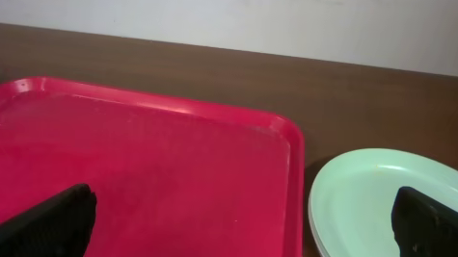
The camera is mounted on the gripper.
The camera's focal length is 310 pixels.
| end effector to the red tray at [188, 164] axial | 20.6 centimeters |
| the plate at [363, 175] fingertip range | 28.0 centimeters |
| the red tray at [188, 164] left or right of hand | left |
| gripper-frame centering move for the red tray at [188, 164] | 6.1 centimeters to the left / 15.0 centimeters down |
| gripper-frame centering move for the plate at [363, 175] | 13.0 centimeters to the right / 15.5 centimeters down |
